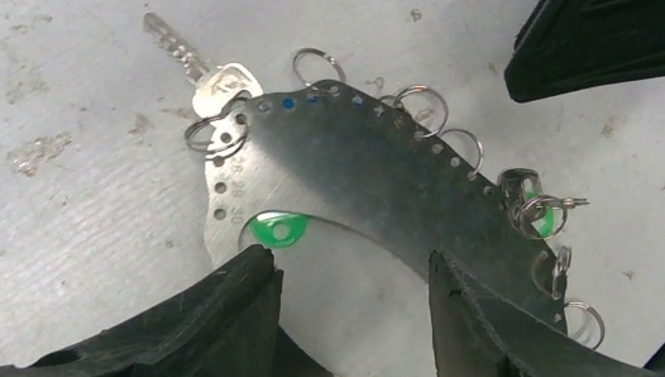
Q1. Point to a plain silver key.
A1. (216, 85)

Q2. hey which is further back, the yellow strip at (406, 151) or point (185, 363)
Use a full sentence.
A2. I can't find the yellow strip in this picture.

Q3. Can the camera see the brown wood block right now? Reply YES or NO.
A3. NO

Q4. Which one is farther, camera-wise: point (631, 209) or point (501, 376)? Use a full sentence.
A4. Ranking point (631, 209) and point (501, 376) by depth, the farther comes out as point (631, 209).

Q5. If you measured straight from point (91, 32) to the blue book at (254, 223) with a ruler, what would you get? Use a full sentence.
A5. I can't answer that: there isn't a blue book in the photo.

